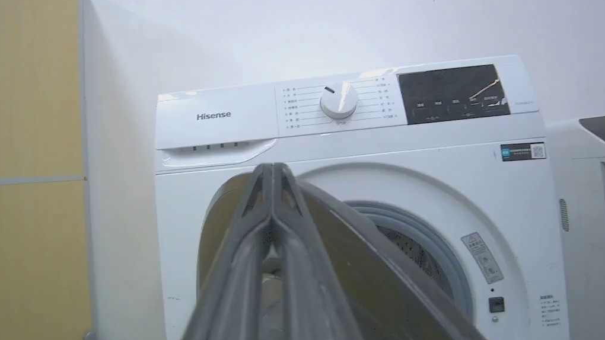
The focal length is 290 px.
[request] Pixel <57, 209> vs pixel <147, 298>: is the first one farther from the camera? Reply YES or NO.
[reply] NO
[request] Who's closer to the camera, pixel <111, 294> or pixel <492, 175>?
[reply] pixel <492, 175>
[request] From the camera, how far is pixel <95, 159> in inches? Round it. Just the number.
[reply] 38
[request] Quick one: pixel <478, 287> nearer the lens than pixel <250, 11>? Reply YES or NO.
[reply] YES
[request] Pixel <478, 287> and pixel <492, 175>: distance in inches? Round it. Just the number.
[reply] 7
